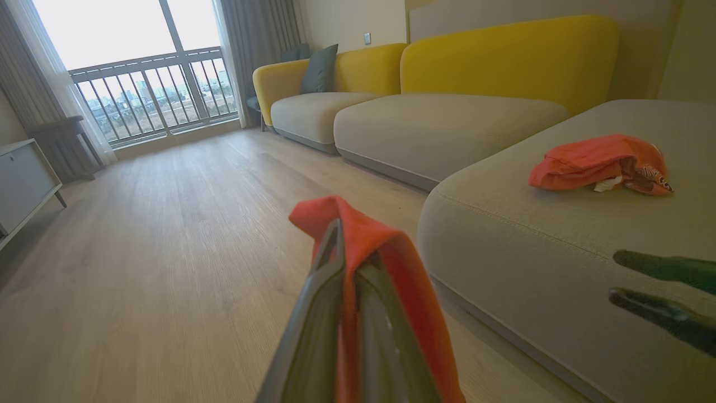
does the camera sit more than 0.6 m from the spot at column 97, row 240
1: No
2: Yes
2: Yes

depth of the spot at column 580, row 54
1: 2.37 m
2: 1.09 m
2: 1.09 m

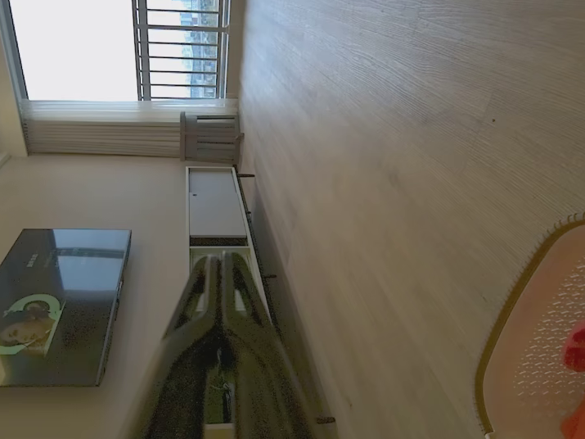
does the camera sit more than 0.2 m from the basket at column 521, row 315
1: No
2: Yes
2: Yes

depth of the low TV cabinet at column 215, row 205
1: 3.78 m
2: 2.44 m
2: 2.44 m

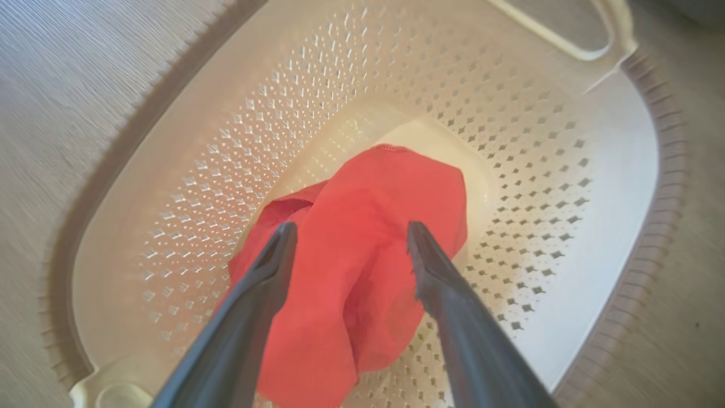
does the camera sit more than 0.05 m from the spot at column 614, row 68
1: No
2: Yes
2: Yes

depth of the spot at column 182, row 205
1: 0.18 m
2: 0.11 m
1: 0.18 m

